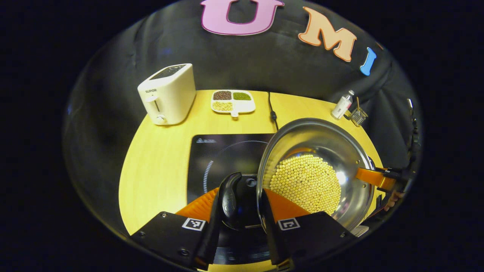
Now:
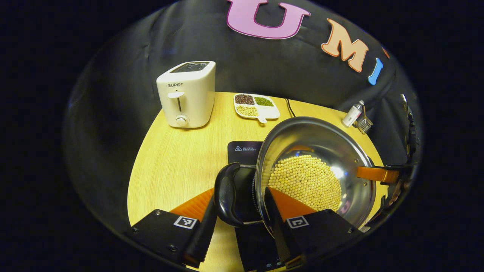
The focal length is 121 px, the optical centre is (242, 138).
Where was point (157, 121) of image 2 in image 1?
[146, 120]
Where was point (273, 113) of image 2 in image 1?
[249, 107]
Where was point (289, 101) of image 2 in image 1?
[270, 94]
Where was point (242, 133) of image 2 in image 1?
[214, 127]
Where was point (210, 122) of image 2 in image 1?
[187, 119]
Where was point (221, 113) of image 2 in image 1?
[199, 110]
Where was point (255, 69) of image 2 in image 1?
[232, 66]
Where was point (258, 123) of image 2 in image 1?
[231, 117]
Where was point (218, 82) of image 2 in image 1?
[200, 81]
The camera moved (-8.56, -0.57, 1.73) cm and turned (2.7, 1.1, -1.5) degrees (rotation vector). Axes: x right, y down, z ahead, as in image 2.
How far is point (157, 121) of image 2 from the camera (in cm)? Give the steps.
Match in image 1: (146, 120)
Lens distortion: too large to triangulate
Depth ~ 30.5 cm
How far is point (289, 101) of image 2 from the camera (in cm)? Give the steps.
Match in image 1: (270, 94)
Lens distortion: too large to triangulate
Depth ~ 48.3 cm
